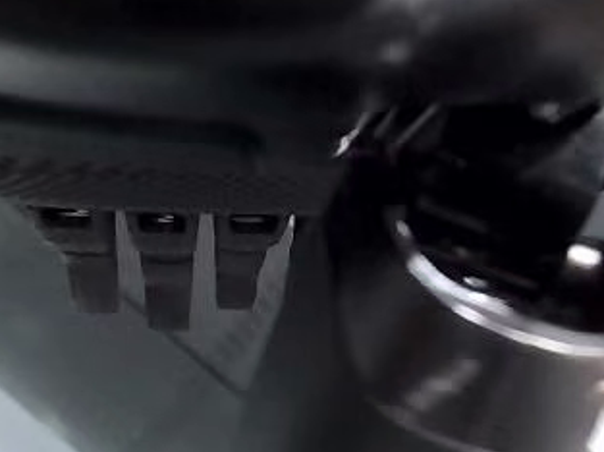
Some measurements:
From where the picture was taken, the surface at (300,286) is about 73 mm away.
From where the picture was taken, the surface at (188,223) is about 124 mm away.
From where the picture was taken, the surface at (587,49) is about 55 mm away.
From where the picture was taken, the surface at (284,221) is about 124 mm away.
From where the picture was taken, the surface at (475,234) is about 66 mm away.
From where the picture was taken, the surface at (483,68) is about 56 mm away.
